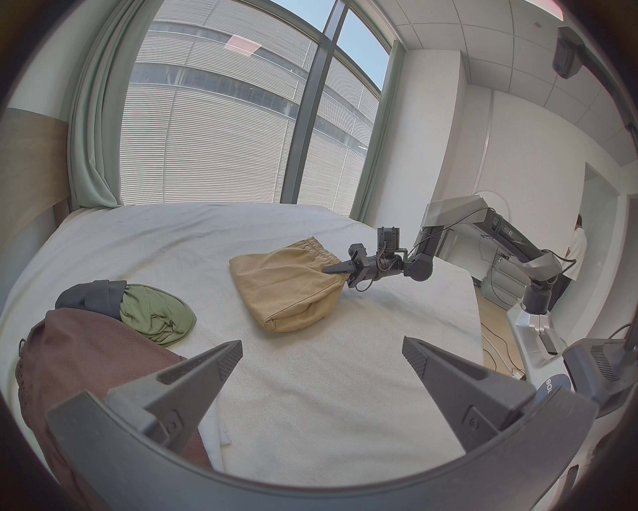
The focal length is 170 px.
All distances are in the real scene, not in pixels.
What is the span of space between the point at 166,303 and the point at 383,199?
7.254 feet

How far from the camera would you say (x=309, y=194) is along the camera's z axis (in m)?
1.666

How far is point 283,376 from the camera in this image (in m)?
0.212

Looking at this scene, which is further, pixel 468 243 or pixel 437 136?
pixel 468 243

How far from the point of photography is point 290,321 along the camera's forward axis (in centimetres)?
27.4

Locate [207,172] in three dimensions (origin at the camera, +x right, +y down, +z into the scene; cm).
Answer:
(-76.4, -57.3, 98.9)

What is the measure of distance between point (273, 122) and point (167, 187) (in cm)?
92.5

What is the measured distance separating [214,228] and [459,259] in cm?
289.8

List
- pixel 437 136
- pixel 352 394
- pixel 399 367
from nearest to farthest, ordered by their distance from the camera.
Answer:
pixel 352 394 → pixel 399 367 → pixel 437 136

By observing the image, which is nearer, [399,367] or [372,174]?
[399,367]

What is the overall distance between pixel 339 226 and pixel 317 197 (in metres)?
0.788

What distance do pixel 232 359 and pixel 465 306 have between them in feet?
2.444

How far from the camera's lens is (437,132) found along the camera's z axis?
1.419 metres

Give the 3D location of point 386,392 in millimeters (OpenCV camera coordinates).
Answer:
(104, 210, 212)

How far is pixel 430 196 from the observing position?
65.44 inches

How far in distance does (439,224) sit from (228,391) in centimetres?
47.9

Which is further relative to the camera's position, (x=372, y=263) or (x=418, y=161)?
(x=418, y=161)

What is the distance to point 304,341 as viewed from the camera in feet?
0.908

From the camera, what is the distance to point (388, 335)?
33.0 cm

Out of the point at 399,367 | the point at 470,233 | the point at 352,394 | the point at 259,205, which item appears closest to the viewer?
the point at 352,394

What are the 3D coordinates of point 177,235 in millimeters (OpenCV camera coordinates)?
(-475, -71, 476)

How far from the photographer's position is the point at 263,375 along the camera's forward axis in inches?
8.09

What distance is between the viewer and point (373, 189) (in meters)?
2.035
